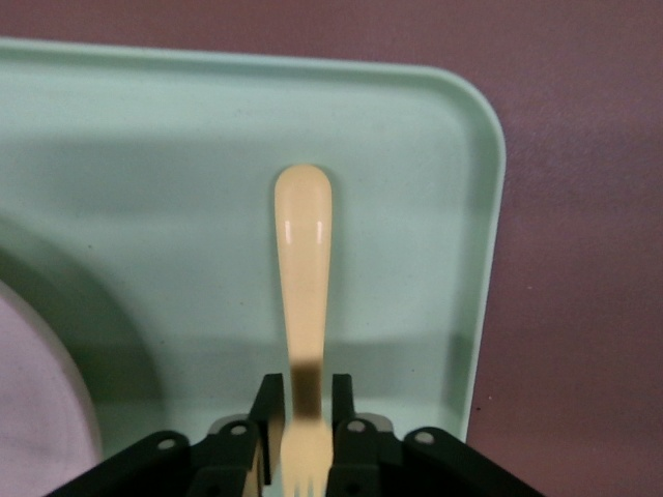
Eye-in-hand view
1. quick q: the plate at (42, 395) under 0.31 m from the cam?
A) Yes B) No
A) Yes
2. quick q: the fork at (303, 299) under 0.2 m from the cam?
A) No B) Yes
B) Yes
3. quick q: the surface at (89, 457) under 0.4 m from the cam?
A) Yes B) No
A) Yes
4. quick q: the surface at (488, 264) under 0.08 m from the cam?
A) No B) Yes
A) No
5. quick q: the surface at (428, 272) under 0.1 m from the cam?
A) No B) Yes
A) No
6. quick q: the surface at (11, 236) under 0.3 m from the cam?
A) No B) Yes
B) Yes
